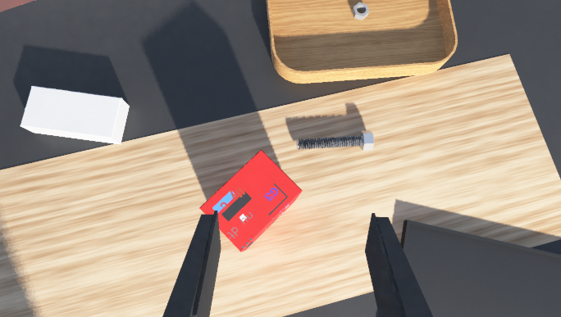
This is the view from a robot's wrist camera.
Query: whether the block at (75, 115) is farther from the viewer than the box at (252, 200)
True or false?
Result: True.
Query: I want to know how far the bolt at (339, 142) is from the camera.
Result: 16.5 inches.
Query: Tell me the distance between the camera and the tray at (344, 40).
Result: 17.9 inches.
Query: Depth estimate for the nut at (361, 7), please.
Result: 18.1 inches.
